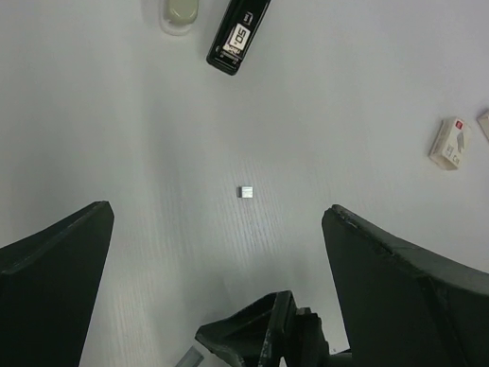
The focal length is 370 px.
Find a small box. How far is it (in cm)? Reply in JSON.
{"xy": [448, 149], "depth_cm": 40.7}
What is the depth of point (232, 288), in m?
0.336
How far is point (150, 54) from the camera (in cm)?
33.7
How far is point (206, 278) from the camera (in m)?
0.330
